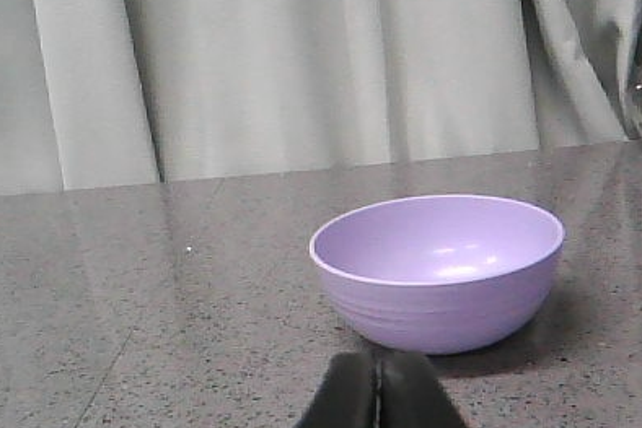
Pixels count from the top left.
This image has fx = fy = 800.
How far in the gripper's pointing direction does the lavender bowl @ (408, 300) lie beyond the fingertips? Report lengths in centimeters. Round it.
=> 23
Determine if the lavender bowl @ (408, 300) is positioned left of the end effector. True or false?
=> False.
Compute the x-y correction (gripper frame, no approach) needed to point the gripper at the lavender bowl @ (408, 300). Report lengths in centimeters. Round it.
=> 1 to the right, then 10 down
